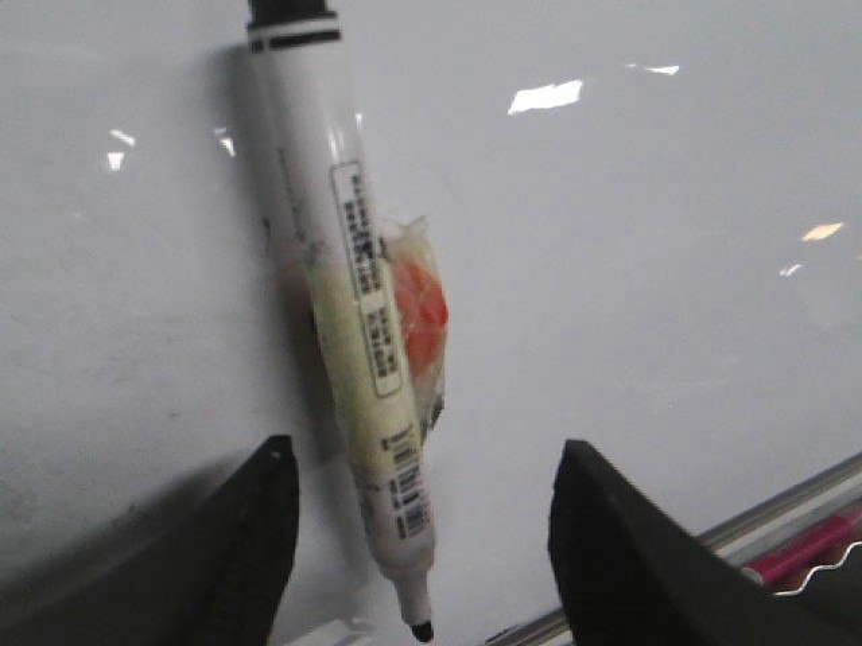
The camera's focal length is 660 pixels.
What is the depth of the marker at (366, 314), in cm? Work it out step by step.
Actual span ≈ 1.4 cm
Edges: (317, 325), (396, 308)
Span in pixels = sqrt((396 - 317)^2 + (325 - 308)^2) = 81 px
Distance = focal length * actual span / span in pixels = 660 * 1.4 / 81 = 11.4 cm
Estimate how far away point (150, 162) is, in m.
0.117
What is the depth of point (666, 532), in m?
0.086
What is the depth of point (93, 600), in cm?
6.7
